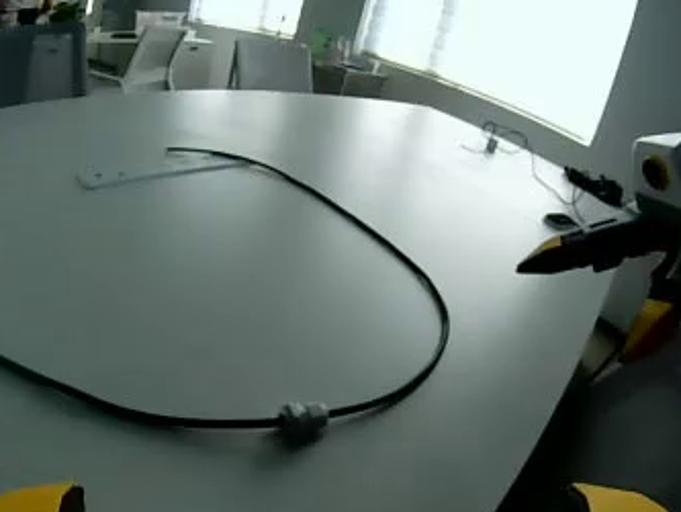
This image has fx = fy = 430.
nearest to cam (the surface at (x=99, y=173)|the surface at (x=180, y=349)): surface at (x=180, y=349)
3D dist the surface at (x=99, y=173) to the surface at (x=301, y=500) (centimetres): 53.0
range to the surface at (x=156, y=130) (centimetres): 76.8
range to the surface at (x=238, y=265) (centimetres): 43.3
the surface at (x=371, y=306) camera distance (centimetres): 43.2
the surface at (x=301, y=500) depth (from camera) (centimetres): 23.0
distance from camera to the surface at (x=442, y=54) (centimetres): 257.4
